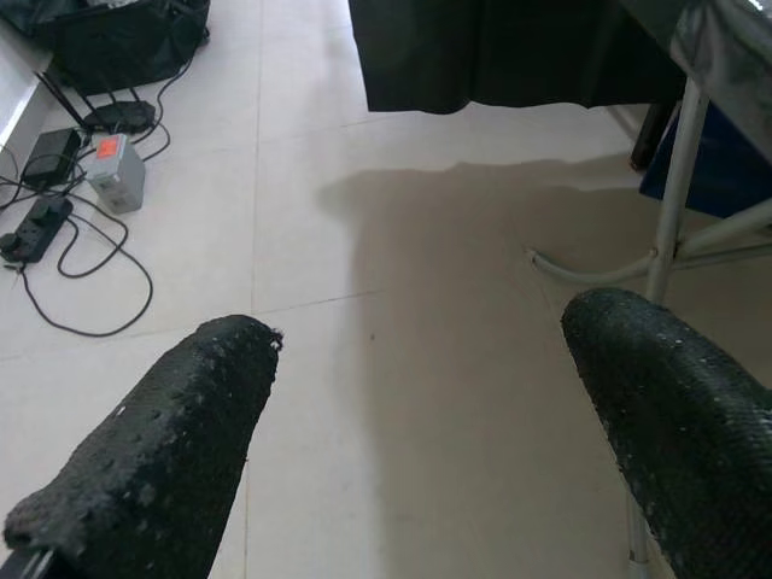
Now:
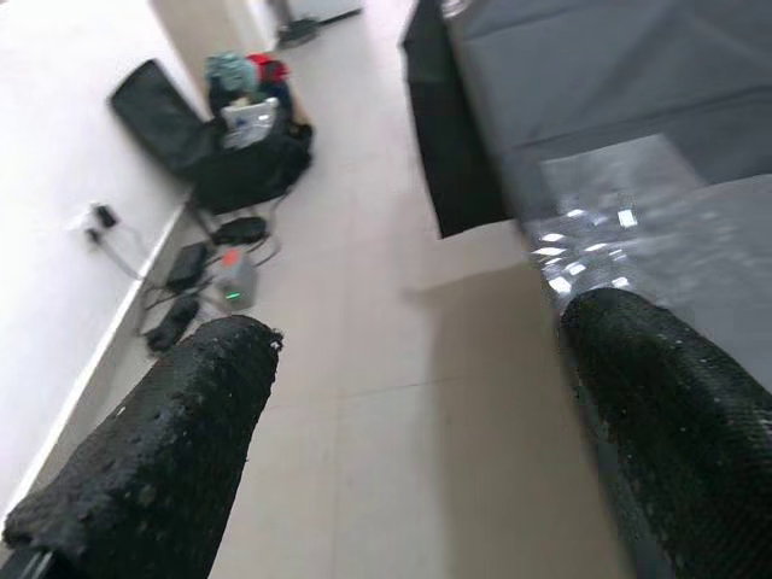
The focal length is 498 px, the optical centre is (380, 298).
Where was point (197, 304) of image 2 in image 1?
[69, 205]
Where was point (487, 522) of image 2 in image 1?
[415, 444]
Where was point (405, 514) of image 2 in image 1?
[326, 439]
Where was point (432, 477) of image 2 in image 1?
[355, 398]
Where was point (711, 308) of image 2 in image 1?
out of view
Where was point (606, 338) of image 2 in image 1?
on the gripper
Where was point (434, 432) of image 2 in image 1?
[358, 351]
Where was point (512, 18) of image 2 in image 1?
out of view
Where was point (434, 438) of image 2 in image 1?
[358, 357]
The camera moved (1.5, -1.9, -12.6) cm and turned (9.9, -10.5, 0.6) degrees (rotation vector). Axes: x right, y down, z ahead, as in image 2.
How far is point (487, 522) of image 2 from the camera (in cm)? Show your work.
In image 1: (415, 444)
Lens distortion: small
Corrected for the turn = (415, 444) rotated by (-9.9, 10.5, -0.6) degrees = (517, 549)
Shift in x = 517 − 487 = 30 px
Pixels from centre = 517 − 380 = 137 px
Depth = (focal length × move right − pixels from centre × move ahead) ÷ shift = (498 × 1.5 − 137 × (-12.6)) ÷ 30 = (747 − (-1726.2)) ÷ 30 = 2473.2 ÷ 30 = 82.4 cm
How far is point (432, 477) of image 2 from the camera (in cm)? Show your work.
In image 1: (355, 398)
Lens distortion: small
Corrected for the turn = (355, 398) rotated by (-9.9, 10.5, -0.6) degrees = (450, 493)
Shift in x = 450 − 432 = 18 px
Pixels from centre = 450 − 380 = 70 px
Depth = (focal length × move right − pixels from centre × move ahead) ÷ shift = (498 × 1.5 − 70 × (-12.6)) ÷ 18 = (747 − (-882)) ÷ 18 = 1629 ÷ 18 = 90.5 cm
